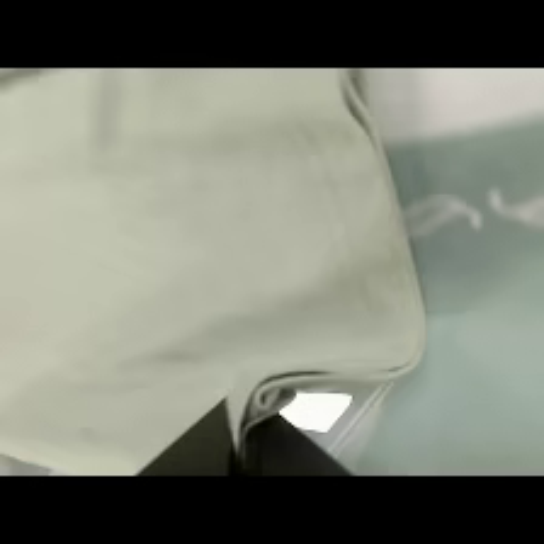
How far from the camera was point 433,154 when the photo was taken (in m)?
0.15

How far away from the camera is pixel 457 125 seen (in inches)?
5.83

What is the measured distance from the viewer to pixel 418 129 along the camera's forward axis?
155mm

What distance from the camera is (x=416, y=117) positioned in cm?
15.3

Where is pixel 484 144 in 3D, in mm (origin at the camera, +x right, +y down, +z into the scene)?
(65, -41, 146)

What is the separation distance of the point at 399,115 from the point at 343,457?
12.2 centimetres

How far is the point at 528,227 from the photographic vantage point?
0.15 meters

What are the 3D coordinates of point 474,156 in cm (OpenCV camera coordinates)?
(6.3, -3.9, 14.8)

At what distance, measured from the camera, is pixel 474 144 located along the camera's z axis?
0.482 ft

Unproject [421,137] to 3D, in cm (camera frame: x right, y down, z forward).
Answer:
(5.1, -4.6, 15.5)

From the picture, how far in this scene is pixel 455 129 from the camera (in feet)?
0.49

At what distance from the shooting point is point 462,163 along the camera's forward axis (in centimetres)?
15.1

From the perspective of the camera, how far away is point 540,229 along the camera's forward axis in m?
0.15
